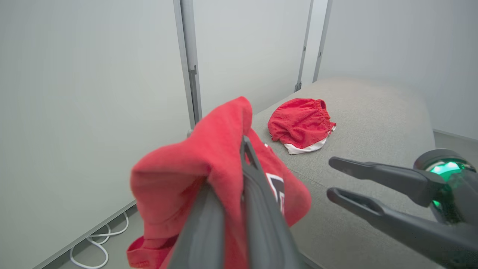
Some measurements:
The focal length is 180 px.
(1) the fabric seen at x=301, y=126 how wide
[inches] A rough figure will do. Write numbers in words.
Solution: six inches
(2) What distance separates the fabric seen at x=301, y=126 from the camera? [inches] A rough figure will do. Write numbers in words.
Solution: nineteen inches
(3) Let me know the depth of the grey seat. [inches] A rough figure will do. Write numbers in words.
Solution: twenty inches
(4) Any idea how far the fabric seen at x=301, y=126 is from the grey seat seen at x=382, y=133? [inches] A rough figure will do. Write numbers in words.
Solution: ten inches
